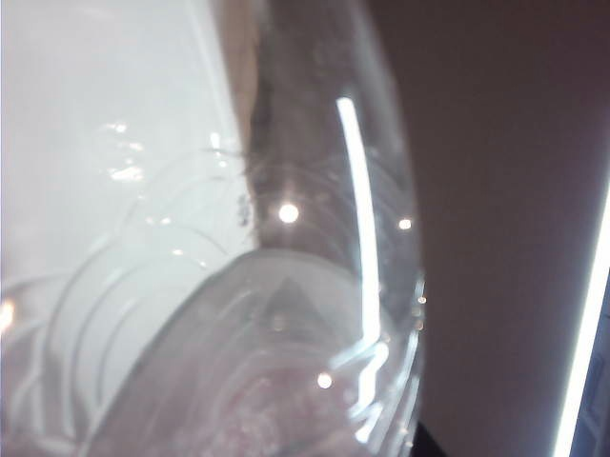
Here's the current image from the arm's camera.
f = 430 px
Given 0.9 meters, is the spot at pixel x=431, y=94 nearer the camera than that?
yes
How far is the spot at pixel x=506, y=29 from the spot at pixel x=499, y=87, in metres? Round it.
0.05 meters
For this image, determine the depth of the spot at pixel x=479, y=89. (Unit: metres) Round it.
0.38 meters
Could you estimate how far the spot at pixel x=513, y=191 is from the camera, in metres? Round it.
0.38 meters
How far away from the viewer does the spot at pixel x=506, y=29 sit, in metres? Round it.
0.37 meters
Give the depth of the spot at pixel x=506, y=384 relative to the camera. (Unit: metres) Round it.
0.39 meters
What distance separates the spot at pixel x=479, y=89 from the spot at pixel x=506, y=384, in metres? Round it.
0.26 meters
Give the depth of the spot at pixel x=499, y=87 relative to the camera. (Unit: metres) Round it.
0.38 meters
